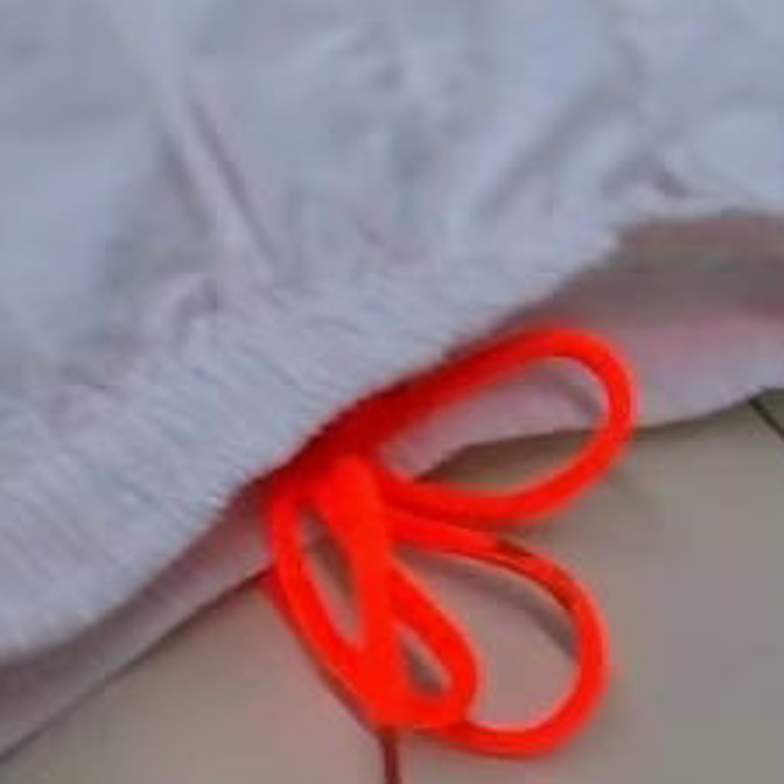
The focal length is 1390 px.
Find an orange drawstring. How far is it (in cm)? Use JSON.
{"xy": [372, 516], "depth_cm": 20.3}
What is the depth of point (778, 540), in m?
0.241
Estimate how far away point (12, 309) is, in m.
0.202
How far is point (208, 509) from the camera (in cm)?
19.2
